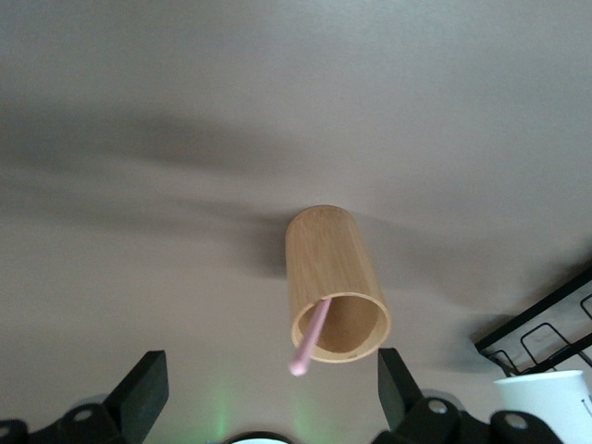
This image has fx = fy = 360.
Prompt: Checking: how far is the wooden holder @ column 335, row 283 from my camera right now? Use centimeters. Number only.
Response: 26.7

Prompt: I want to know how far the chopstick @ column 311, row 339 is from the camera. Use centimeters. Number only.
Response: 21.0

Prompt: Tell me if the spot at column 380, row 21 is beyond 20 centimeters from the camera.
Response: Yes

